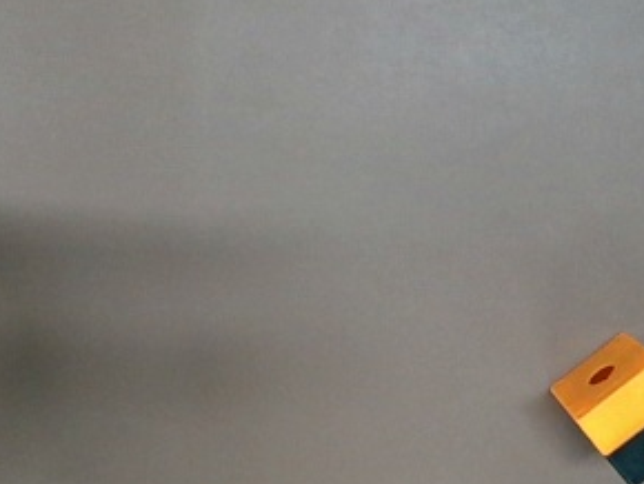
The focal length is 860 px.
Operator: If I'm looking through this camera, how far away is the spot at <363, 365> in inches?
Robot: approx. 25.9 inches
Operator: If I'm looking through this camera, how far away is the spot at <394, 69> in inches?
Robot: approx. 24.6 inches
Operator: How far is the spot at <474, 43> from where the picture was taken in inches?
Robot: approx. 24.4 inches
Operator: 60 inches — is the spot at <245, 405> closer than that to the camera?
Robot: yes
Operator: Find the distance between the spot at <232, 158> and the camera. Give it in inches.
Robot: approx. 25.0 inches
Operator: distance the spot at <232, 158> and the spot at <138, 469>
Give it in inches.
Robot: approx. 10.0 inches
